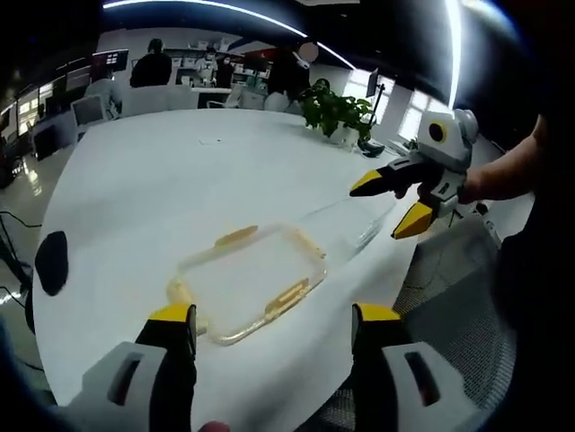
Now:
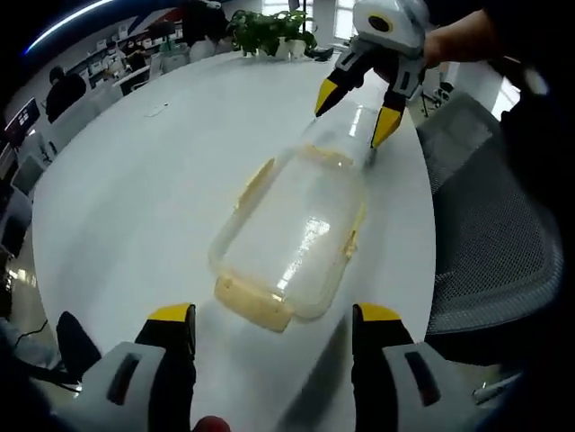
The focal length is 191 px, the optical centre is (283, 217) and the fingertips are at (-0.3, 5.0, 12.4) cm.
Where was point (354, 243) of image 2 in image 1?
[279, 311]
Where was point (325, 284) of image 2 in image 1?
[240, 328]
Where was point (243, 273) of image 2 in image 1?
[190, 286]
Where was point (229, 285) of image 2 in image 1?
[177, 287]
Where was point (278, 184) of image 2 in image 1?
[254, 247]
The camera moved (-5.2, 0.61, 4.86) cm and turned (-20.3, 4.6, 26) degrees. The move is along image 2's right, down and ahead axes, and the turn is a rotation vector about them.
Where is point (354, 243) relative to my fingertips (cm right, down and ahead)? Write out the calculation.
Same point in image 1: (279, 311)
Lens distortion: small
Corrected for the turn = (279, 311) rotated by (20.3, -4.6, -26) degrees = (288, 235)
Disparity in x = 288 - 354 = -66 px
Pixels from centre = 288 - 283 = 5 px
Depth = (focal length × move right - pixels from centre × move ahead) / disparity = (191 × (-5.2) - 5 × 4.86) / (-66) = (-993.2 - 24.3) / (-66) = -1017.5 / (-66) = 15.4 cm
Right of the camera ≈ 6.1 cm
Down from the camera ≈ 2.2 cm
From the fingertips = (right, down, depth) - fingertips = (6.1, 2.2, 15.4) - (-0.3, 5.0, 12.4) = (6.4, -2.8, 3.0) cm
Between the fingers? no
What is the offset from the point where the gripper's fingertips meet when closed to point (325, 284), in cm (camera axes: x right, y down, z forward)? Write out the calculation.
Same point in image 1: (240, 328)
Lens distortion: large, but it has little effect on this depth
Corrected for the turn = (240, 328) rotated by (20.3, -4.6, -26) degrees = (264, 262)
Disparity in x = 264 - 325 = -61 px
Pixels from centre = 264 - 283 = -19 px
Depth = (focal length × move right - pixels from centre × move ahead) / disparity = (191 × (-5.2) - (-19) × 4.86) / (-61) = (-993.2 - (-92.34)) / (-61) = -900.86 / (-61) = 14.8 cm
Right of the camera ≈ 3.5 cm
Down from the camera ≈ 5.5 cm
From the fingertips = (right, down, depth) - fingertips = (3.5, 5.5, 14.8) - (-0.3, 5.0, 12.4) = (3.8, 0.5, 2.4) cm
Between the fingers? no
